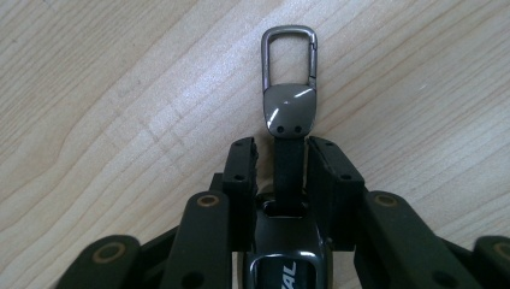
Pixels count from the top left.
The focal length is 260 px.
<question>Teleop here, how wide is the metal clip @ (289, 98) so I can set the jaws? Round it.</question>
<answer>Approximately 0.02 m.</answer>
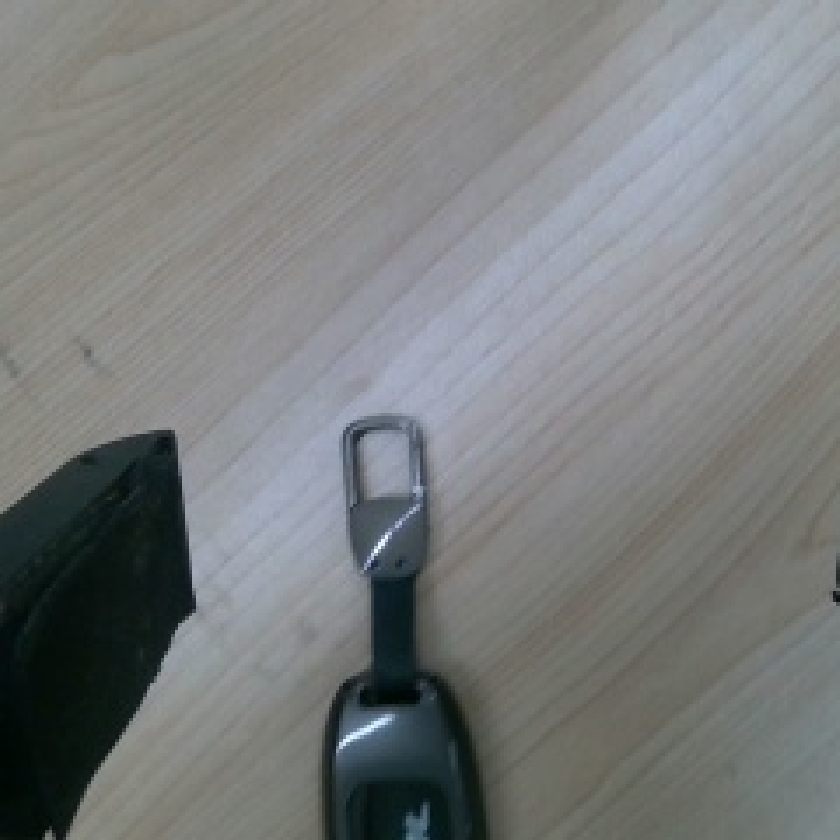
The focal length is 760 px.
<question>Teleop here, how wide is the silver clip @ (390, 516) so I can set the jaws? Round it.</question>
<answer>Approximately 0.02 m.</answer>
